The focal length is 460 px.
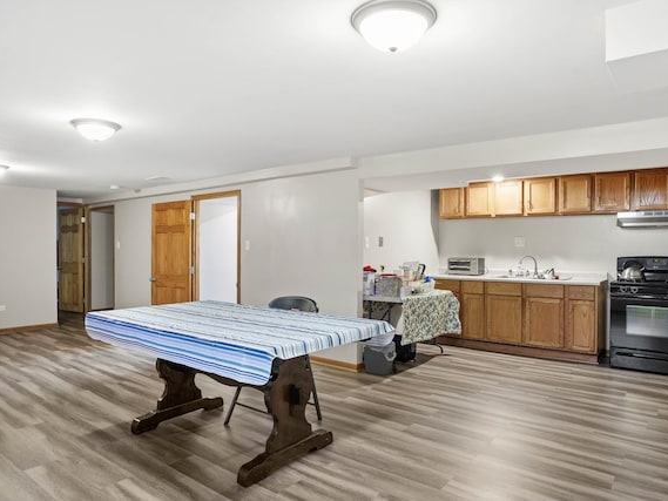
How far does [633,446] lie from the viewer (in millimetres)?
2879

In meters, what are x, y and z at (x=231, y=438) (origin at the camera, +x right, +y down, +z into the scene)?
(-0.67, 1.23, 3.05)

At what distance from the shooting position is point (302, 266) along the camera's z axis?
5.18 m

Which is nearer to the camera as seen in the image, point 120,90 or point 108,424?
point 120,90

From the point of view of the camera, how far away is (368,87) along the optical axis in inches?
106

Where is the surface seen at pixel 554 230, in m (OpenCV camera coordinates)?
(2.73, -0.25, 5.73)

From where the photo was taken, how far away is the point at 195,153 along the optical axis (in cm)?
450

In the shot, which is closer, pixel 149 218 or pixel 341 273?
pixel 341 273

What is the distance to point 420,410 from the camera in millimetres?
3542

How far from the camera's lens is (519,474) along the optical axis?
8.30ft

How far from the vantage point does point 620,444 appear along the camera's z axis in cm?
291

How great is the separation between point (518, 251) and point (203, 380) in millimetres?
4146

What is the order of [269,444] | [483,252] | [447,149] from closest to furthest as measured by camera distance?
[269,444] < [447,149] < [483,252]

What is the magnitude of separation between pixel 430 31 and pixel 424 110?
3.74ft

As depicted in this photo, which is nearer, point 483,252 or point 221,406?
point 221,406

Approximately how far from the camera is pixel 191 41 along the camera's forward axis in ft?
6.92

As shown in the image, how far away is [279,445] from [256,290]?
3.09 meters

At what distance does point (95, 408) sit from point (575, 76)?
3961 mm

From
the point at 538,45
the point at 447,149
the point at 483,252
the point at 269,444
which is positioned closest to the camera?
the point at 538,45

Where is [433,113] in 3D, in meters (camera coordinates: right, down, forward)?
(0.68, -0.94, 3.18)

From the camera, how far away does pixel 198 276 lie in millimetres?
6453

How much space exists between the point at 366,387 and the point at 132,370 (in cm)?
240

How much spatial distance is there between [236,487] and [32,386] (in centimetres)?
277
